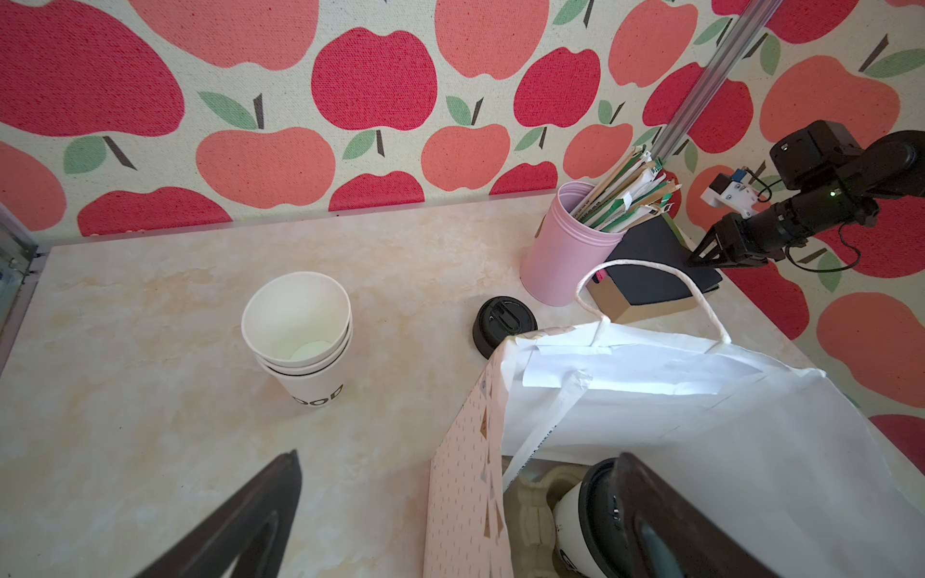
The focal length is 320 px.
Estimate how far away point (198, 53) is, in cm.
38.1
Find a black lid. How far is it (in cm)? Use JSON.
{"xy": [506, 318], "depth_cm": 45.2}
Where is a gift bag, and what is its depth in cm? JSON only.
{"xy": [749, 432], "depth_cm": 23.4}
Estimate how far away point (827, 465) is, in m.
0.192
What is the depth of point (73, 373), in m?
0.353
